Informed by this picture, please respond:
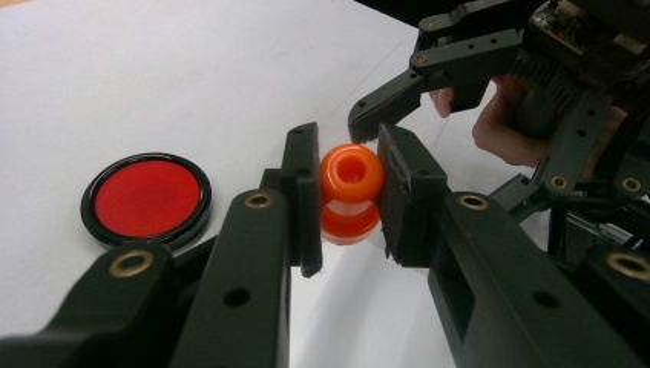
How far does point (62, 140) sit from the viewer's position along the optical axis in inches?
8.53

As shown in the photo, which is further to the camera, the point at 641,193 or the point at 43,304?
the point at 43,304

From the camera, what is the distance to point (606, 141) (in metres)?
0.13

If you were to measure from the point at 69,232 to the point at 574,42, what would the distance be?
0.26 m

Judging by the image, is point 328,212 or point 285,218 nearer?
point 285,218

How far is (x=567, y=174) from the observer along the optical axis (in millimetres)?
118

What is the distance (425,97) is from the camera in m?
0.35

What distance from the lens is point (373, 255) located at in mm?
211

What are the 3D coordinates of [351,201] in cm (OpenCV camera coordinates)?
(0.8, 0.5, 9.7)

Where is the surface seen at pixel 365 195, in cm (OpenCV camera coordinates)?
(1.2, 0.4, 9.7)

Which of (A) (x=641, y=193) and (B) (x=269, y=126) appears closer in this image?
(A) (x=641, y=193)

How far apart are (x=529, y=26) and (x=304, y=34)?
0.919ft

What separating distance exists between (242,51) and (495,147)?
0.830 feet

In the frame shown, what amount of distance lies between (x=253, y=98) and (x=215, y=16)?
0.15m

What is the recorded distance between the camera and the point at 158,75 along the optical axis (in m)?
0.28

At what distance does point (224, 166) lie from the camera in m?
0.23

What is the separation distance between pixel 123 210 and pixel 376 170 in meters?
0.15

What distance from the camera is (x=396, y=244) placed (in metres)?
0.09

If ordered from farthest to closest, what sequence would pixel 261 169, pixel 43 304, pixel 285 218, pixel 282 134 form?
pixel 282 134, pixel 261 169, pixel 43 304, pixel 285 218

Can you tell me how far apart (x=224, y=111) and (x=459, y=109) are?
17.8cm

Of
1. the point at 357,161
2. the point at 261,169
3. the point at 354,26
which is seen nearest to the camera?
the point at 357,161

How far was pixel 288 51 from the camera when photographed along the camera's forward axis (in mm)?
350

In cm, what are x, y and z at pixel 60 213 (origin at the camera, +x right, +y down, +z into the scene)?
(-14.8, 1.7, 18.5)
